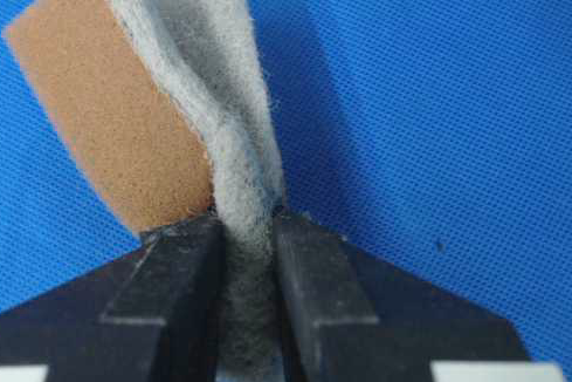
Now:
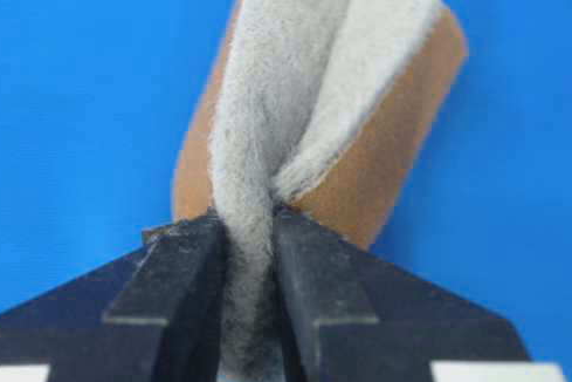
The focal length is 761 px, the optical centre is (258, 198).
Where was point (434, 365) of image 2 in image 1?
on the gripper
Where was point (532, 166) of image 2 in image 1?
hidden
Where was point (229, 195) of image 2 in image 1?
moved
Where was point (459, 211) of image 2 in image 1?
[29, 226]
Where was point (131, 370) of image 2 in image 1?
on the gripper
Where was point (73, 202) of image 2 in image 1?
out of view
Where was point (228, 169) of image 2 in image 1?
moved
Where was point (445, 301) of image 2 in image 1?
on the gripper
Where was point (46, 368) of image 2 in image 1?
on the gripper
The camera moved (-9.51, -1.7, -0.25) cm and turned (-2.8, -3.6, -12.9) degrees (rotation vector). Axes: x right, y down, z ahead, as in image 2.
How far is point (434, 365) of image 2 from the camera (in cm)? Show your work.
Same point in image 1: it moves with the camera, so can't triangulate
Estimated depth ≈ 7.6 cm
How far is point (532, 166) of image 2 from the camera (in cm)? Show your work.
Same point in image 1: hidden, so can't triangulate
Estimated depth ≈ 19.7 cm
